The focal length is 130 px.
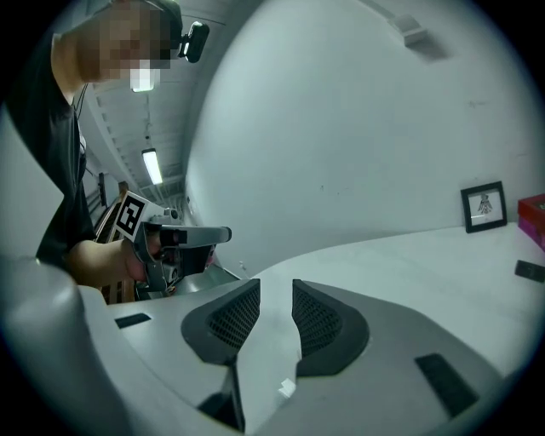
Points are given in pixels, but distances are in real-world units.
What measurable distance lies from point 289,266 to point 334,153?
0.43 meters

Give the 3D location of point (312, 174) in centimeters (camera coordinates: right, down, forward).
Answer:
(16.2, -17.1, 47.7)

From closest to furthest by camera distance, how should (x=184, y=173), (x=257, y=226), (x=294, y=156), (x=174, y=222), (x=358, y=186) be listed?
(x=174, y=222) → (x=358, y=186) → (x=294, y=156) → (x=257, y=226) → (x=184, y=173)

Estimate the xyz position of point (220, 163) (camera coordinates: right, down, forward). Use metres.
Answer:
(-0.442, -0.462, 1.013)

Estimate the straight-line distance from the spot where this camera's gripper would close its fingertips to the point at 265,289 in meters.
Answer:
0.30

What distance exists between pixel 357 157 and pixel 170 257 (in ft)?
1.73

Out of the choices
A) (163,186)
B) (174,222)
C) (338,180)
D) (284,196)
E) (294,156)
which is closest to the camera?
(174,222)

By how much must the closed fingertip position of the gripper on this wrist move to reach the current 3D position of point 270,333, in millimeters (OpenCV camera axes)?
(4, 178, 99)

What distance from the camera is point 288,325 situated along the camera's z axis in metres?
0.21

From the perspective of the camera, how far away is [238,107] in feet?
2.06

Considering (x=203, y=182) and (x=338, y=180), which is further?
(x=203, y=182)

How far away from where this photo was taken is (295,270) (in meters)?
0.40

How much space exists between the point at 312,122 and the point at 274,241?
662 mm

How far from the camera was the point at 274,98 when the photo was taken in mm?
455

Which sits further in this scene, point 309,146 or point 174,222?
point 309,146

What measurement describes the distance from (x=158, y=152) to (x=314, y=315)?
287.1 centimetres

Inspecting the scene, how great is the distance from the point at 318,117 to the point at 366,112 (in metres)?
0.16

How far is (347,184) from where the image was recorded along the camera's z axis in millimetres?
396

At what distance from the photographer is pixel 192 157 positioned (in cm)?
161.5

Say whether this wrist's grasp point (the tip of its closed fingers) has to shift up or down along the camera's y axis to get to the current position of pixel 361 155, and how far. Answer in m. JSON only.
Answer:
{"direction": "up", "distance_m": 0.246}

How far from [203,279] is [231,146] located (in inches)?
106.71

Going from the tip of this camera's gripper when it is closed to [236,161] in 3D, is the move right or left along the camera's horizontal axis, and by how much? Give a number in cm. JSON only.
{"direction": "left", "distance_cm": 23.7}

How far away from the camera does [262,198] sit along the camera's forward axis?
753 millimetres

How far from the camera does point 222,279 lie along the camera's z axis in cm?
213.1

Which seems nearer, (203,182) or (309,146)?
(309,146)

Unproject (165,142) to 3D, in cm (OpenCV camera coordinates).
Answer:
(-174.9, -123.9, 157.9)

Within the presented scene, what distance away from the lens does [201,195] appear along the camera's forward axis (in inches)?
69.25
